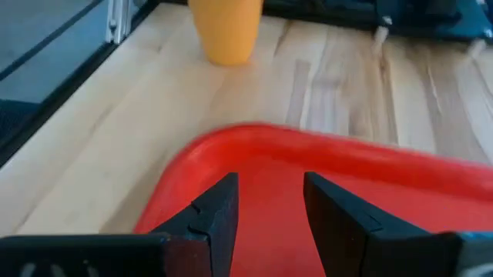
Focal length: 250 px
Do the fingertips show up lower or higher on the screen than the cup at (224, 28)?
Lower

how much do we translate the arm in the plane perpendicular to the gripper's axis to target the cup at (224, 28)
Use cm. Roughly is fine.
4cm left / 7cm up

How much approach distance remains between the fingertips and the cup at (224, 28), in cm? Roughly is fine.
Approximately 16cm

